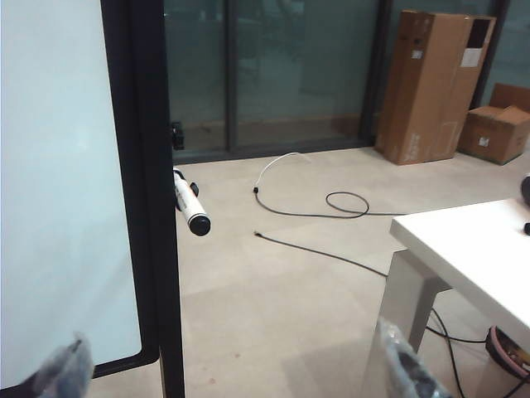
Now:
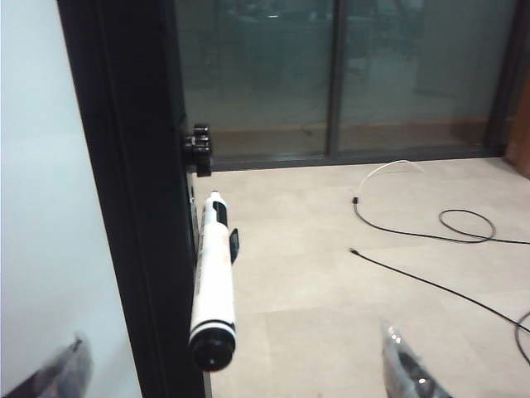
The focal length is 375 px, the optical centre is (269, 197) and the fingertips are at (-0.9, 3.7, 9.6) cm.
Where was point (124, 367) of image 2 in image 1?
[123, 279]
